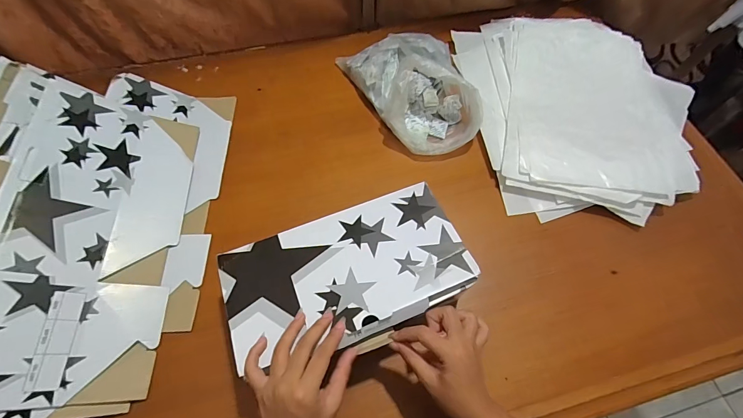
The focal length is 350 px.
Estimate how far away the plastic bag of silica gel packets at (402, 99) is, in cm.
63.6
